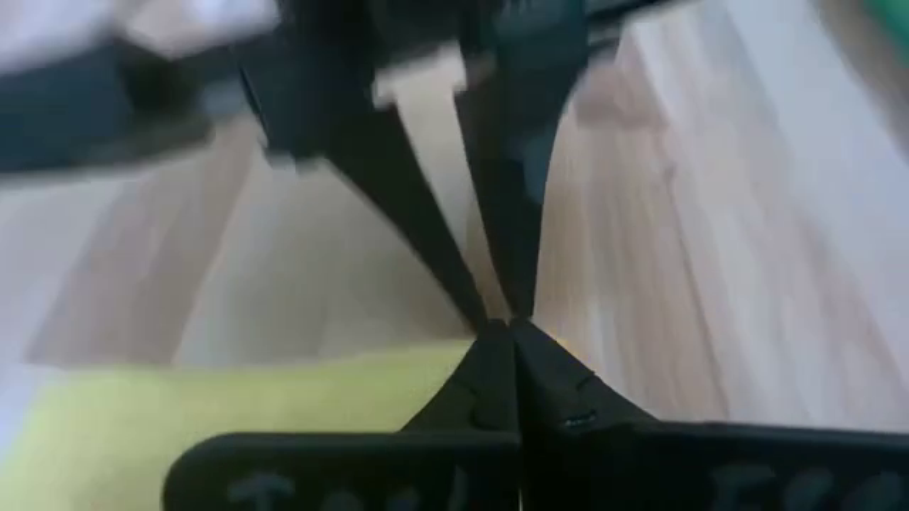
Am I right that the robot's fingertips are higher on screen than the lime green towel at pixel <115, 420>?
yes
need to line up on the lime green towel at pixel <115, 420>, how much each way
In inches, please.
left by 4.2 / down by 1.3
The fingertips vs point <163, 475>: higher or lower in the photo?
higher
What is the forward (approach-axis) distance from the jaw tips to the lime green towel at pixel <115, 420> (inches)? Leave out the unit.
0.3
